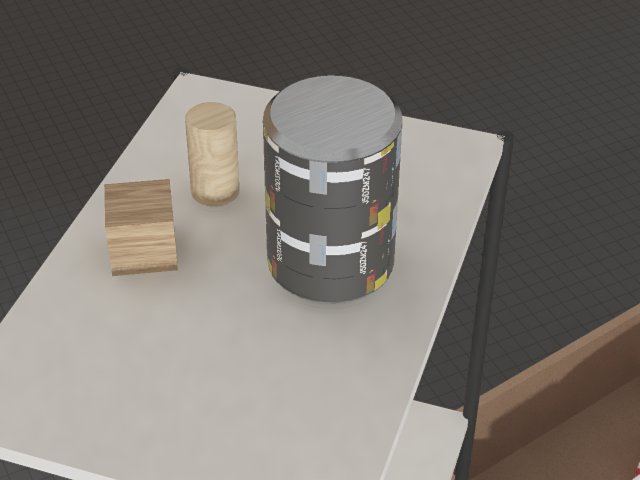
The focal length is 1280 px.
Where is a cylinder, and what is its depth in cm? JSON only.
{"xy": [212, 153], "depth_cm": 75.8}
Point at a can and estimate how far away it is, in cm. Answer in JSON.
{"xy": [331, 187], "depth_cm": 66.3}
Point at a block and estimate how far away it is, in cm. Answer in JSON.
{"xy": [140, 227], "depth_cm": 71.9}
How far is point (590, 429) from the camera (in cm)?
138.8
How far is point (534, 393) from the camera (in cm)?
131.4
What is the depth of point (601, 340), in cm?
133.8
